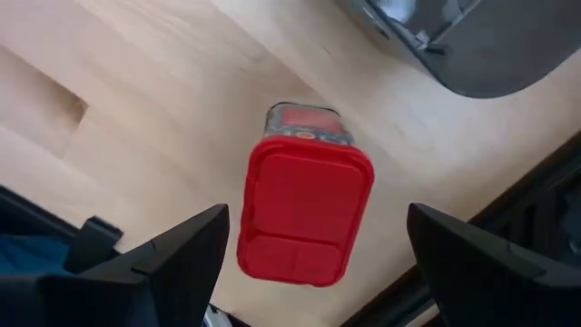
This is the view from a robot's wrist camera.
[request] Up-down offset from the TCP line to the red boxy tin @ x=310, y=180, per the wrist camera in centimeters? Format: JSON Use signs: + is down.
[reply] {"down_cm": -1.2}
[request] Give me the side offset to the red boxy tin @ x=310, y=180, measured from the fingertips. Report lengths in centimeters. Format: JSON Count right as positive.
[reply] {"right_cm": -0.4}
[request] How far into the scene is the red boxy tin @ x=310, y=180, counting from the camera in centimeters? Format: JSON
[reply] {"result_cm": 10.9}
